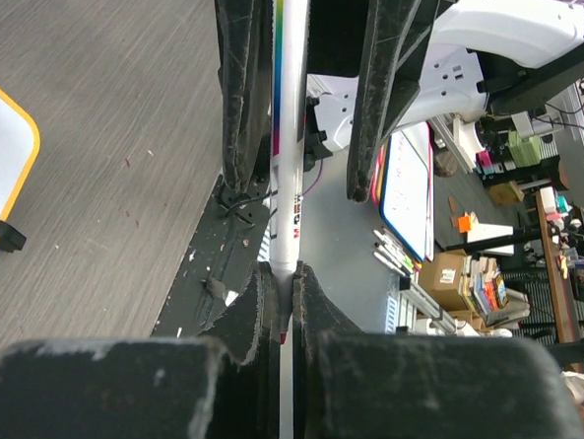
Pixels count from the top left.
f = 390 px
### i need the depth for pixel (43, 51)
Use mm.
The camera is 407 millimeters from pixel (43, 51).

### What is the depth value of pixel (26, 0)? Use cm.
About 40.5 centimeters from the camera.

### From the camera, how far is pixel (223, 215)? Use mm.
Looks like 540 millimeters.

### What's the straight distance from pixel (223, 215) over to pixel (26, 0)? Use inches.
About 12.7 inches, straight-line.

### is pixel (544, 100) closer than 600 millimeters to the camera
yes

